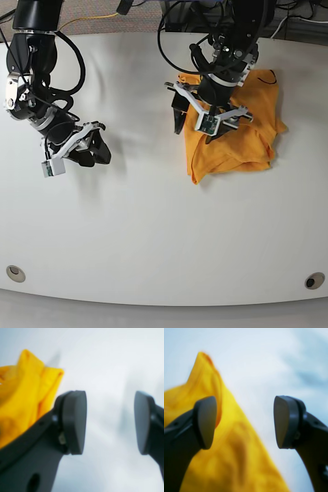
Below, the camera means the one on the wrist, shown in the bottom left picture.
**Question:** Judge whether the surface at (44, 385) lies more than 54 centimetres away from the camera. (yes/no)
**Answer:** No

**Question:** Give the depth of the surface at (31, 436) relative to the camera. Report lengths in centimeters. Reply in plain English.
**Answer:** The depth is 7.5 centimetres.

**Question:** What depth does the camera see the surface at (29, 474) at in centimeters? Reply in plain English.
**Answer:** The camera is 6.8 centimetres from the surface at (29, 474).

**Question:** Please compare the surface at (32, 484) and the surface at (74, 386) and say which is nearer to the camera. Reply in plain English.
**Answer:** The surface at (32, 484).

